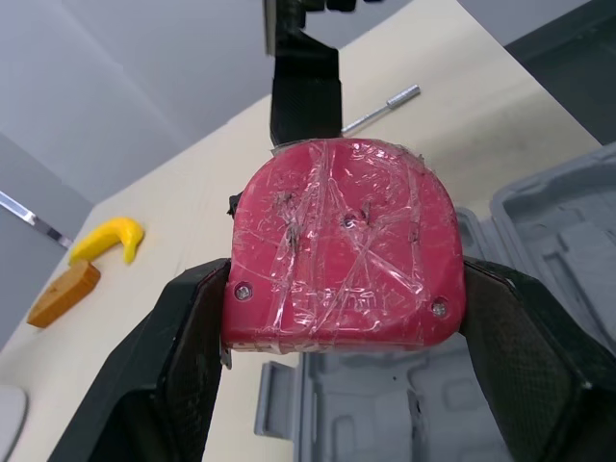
Depth to the spot at pixel column 434, row 379, please. A rough figure will do. -> About 19 centimetres.
Depth to the red tape measure at column 343, row 250, please. A rough figure will do. -> About 9 centimetres.
Depth to the spot at pixel column 210, row 387, please. A rough figure will do. -> About 8 centimetres.
Depth to the spot at pixel column 382, row 346, please. A rough figure will do. -> About 9 centimetres.
Depth to the spot at pixel column 562, row 176, please. A rough figure will do. -> About 20 centimetres.
Depth to the spot at pixel column 312, row 198, please. A rough figure will do. -> About 10 centimetres.
Which has more distance from the camera: the spot at pixel column 213, row 289 or the spot at pixel column 415, row 74? -> The spot at pixel column 415, row 74.
